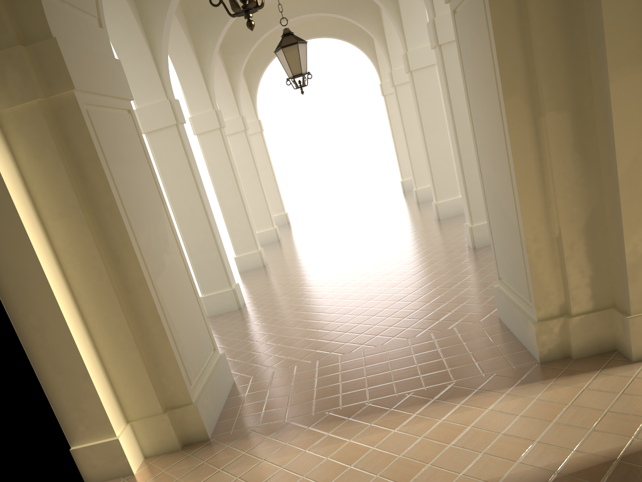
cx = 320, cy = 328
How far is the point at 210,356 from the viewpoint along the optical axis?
680 centimetres

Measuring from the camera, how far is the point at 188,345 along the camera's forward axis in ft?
19.9

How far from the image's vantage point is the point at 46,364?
5255 millimetres

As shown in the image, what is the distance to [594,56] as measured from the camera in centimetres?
446

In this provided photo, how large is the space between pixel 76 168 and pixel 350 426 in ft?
11.5

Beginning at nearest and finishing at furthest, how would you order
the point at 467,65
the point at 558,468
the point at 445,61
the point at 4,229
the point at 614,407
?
the point at 558,468
the point at 614,407
the point at 4,229
the point at 467,65
the point at 445,61

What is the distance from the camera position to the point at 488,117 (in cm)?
535

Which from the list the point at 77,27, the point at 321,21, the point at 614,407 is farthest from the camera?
the point at 321,21

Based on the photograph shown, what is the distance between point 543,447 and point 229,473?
2.74 meters

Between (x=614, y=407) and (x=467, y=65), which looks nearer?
(x=614, y=407)

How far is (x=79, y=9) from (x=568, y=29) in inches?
177

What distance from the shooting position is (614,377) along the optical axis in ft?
16.0

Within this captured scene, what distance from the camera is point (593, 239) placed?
16.5ft

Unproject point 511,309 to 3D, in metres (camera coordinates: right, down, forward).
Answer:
(2.12, -0.22, 6.12)

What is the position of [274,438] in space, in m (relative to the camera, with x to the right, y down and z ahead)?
(-0.46, 1.10, 5.50)

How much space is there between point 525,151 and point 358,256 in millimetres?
7686

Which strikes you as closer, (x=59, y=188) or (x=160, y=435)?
(x=59, y=188)

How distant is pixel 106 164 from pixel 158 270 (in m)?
1.15

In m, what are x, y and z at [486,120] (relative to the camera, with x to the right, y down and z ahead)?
(1.64, -2.06, 5.42)

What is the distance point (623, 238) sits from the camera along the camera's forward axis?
4720mm

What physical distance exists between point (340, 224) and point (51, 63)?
43.9 ft

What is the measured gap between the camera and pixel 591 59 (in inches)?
177
